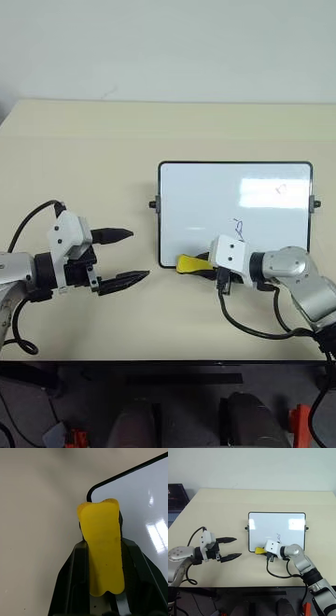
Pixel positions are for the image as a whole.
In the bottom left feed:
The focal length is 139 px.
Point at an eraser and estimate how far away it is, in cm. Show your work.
Pixel: (102, 543)
Endpoints: (97, 502), (108, 591)
Size in the image = √((108 - 97)² + (591 - 502)²) = 90 px
Physical size ≈ 6.0 cm
Distance = focal length × physical size / size in the image = 139 × 6.0 / 90 = 9.3 cm
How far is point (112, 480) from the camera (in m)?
0.123
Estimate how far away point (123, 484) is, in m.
0.118
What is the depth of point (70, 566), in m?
0.072
